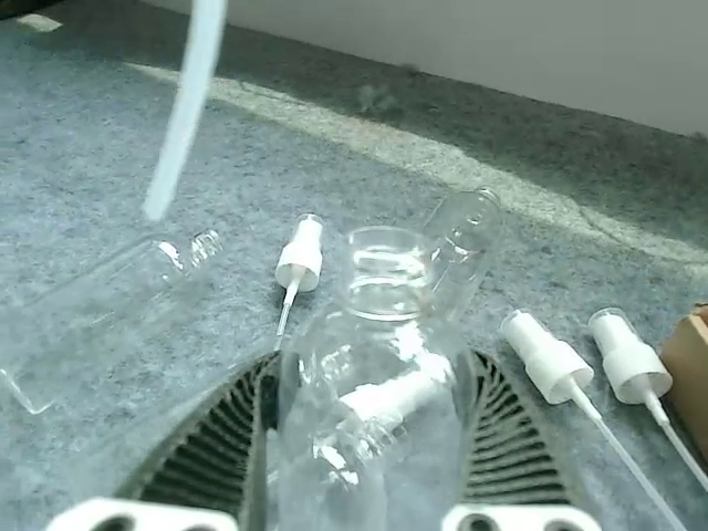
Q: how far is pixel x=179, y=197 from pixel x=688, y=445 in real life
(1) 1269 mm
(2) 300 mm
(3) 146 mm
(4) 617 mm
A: (2)
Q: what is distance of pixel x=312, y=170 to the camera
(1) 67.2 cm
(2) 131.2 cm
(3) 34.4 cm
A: (3)
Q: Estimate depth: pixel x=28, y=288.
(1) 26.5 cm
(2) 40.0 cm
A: (1)
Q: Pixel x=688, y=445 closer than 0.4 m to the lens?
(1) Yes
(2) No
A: (1)
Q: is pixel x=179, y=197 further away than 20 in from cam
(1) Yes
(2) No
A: (2)
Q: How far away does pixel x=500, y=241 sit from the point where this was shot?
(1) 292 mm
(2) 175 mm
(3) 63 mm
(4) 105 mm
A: (1)
